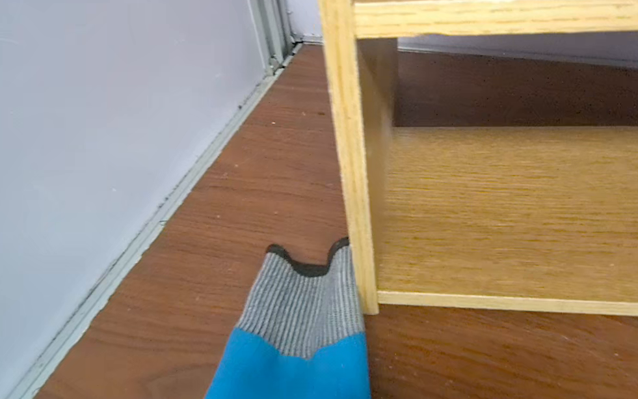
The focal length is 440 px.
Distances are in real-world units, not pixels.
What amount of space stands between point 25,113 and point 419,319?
0.282 metres

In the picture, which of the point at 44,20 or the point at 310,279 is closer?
the point at 310,279

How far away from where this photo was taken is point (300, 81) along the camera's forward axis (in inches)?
18.17

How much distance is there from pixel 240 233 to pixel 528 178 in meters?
0.210

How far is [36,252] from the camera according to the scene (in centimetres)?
32.4

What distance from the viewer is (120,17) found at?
35.7 cm

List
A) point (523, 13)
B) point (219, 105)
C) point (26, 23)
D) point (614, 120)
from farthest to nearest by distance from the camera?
point (219, 105)
point (614, 120)
point (26, 23)
point (523, 13)

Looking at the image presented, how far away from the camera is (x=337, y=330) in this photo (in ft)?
0.764

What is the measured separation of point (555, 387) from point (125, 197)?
1.121 ft

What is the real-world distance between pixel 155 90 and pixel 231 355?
0.253m

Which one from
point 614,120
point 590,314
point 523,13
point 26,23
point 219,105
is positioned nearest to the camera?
point 523,13

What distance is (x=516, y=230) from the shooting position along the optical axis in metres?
0.270

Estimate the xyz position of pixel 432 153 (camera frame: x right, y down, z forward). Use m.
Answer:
(0.090, -0.033, 0.335)

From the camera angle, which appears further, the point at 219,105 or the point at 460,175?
the point at 219,105

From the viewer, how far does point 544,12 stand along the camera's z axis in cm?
13.1

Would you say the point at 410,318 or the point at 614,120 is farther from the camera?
the point at 614,120

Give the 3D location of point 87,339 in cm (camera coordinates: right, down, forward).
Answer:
(-14.3, 8.1, 28.9)

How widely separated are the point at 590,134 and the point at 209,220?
11.68 inches

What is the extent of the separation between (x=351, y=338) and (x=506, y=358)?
3.36 inches

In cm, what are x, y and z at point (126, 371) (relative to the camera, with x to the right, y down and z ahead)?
(-11.1, 9.4, 26.9)

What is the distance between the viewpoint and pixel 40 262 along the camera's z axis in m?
0.327

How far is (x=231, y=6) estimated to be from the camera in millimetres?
473

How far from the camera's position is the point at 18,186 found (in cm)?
30.7
